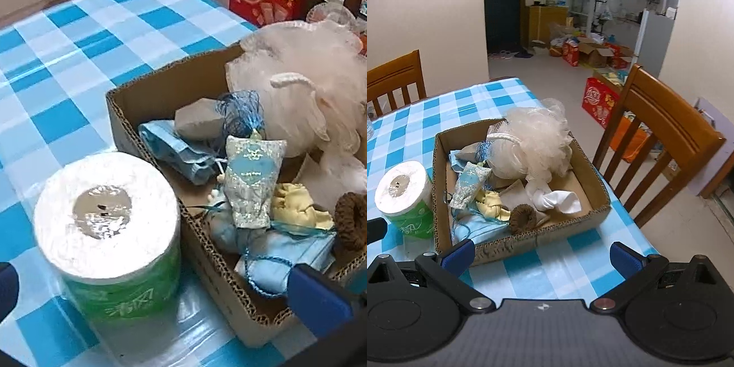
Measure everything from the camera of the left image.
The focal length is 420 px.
> The wrapped paper roll seen at 108,229: how wide?
9.4 cm
> How far is the wrapped paper roll seen at 108,229 from me, looking through this camera?
26.5 cm
